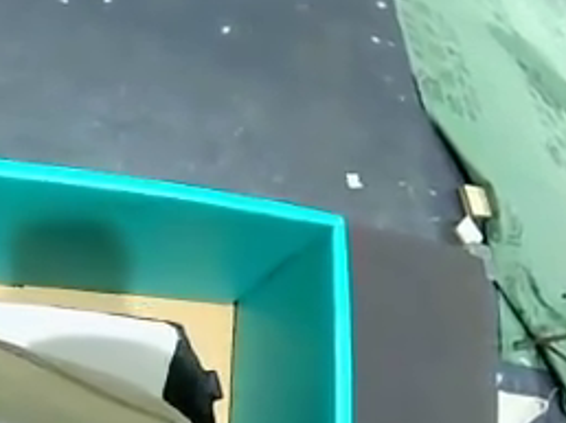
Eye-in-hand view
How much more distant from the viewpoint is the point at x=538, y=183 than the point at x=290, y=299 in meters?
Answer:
Just about 1.78 m.
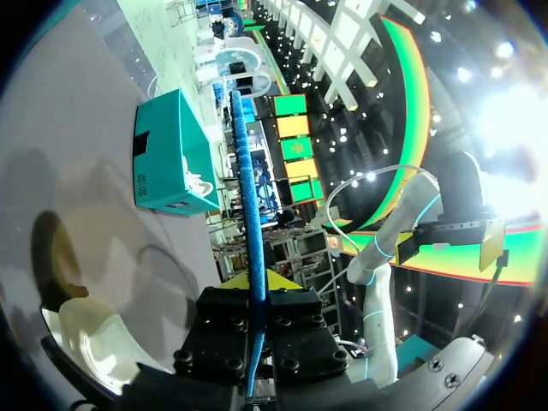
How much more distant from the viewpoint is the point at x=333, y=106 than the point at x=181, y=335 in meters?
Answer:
Just about 5.45 m.
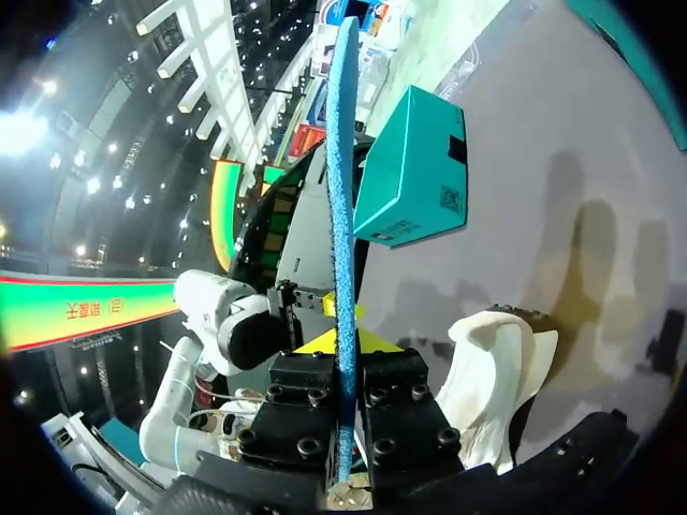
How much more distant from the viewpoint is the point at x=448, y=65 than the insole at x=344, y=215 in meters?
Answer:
Just about 1.83 m.
